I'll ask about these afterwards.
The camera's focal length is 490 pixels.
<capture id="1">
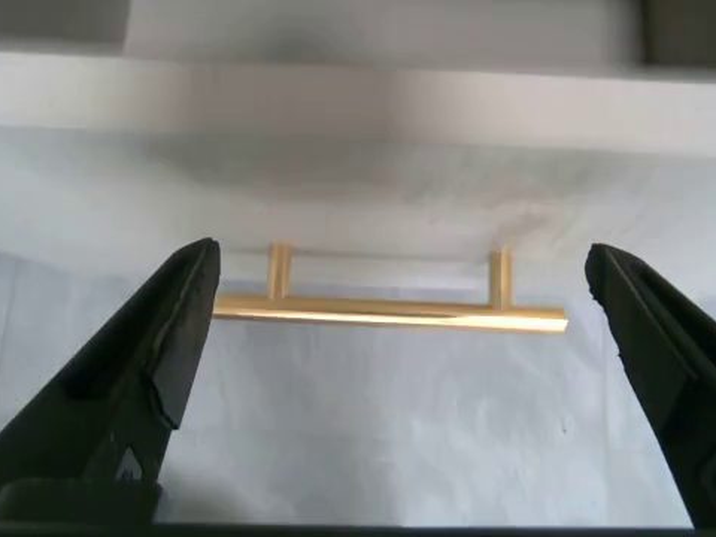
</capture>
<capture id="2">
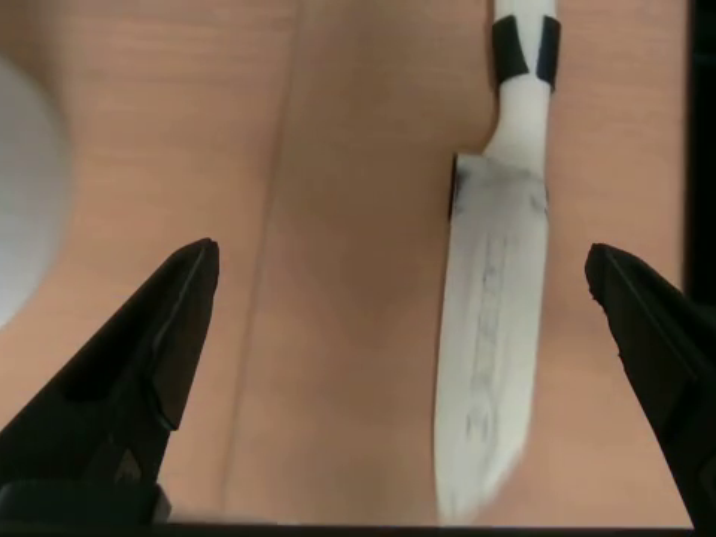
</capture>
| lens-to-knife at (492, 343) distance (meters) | 0.21 |
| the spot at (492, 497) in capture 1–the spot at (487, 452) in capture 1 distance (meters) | 0.02 |
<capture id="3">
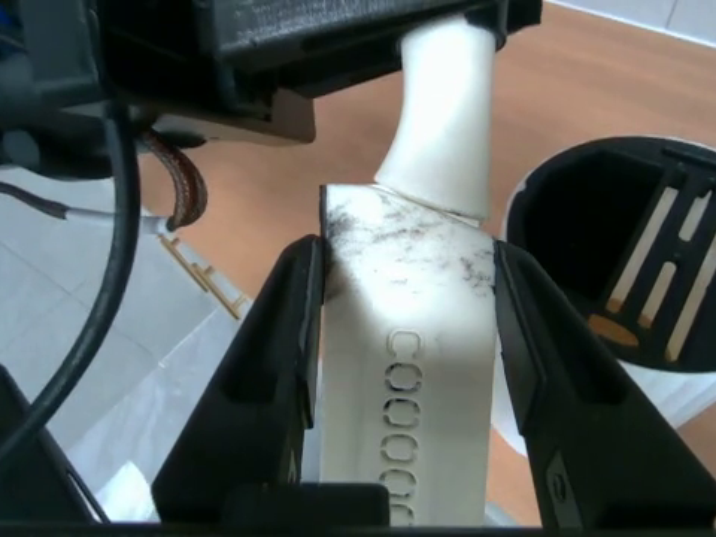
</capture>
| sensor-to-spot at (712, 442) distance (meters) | 0.36 |
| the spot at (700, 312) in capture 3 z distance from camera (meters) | 0.22 |
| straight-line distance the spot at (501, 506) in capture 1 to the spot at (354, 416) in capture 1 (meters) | 0.09 |
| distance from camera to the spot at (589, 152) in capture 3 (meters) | 0.26 |
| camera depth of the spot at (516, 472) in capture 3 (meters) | 0.37 |
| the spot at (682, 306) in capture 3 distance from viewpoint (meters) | 0.23 |
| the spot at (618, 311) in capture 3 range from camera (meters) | 0.23 |
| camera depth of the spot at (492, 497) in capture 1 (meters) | 0.26 |
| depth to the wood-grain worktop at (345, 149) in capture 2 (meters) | 0.25 |
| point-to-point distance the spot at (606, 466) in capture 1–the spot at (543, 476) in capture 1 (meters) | 0.04 |
